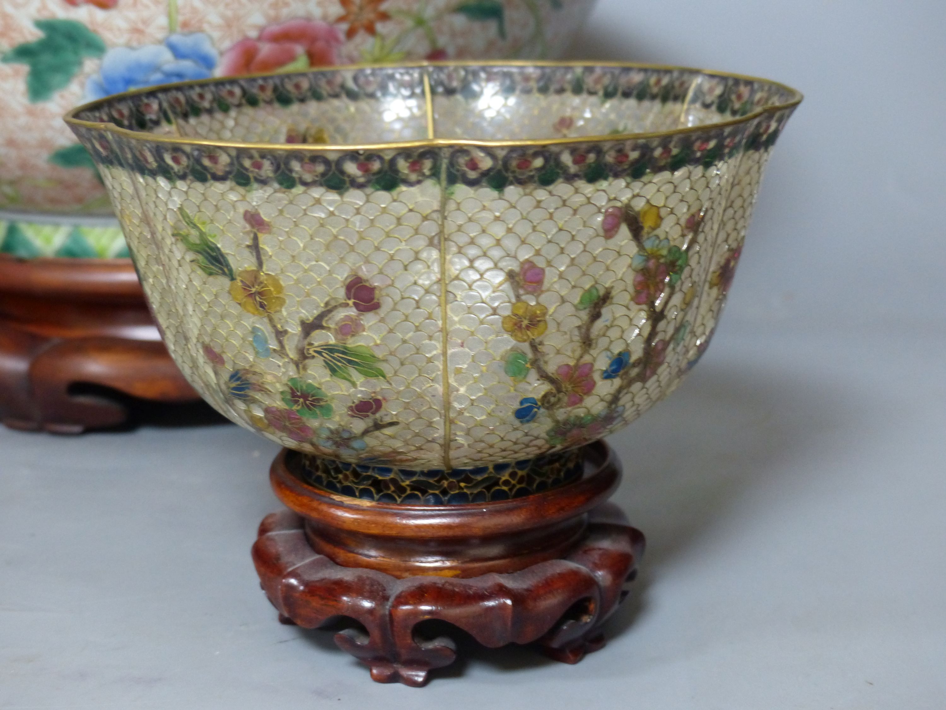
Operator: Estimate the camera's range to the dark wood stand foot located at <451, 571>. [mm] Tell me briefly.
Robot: Looks like 367 mm.
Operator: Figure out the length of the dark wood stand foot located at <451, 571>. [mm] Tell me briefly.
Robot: Roughly 79 mm.
